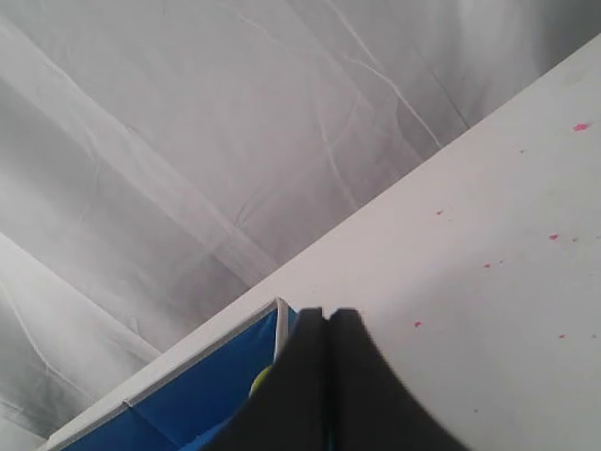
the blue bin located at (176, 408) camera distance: 52.3 centimeters
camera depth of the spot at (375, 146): 74.0 centimeters
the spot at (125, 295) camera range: 81.4 centimeters
